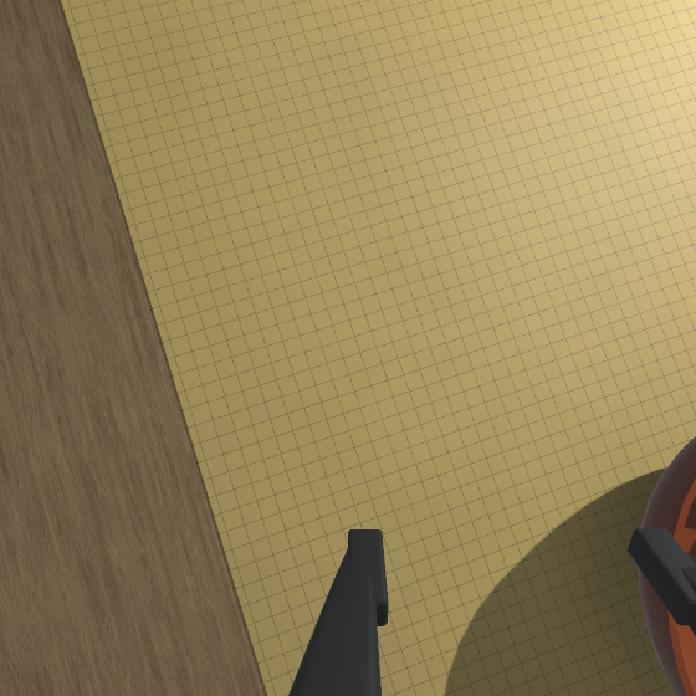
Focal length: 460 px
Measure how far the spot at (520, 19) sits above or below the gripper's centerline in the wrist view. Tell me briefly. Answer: It's 0.144 m up.
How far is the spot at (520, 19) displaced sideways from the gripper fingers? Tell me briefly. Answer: Just about 0.061 m to the right.
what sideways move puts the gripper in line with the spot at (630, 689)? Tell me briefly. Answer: Something like 0.101 m to the right.
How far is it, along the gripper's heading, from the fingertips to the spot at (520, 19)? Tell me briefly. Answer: I'd say 0.236 m.
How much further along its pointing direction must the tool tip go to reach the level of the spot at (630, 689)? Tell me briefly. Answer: Estimated 0.057 m.
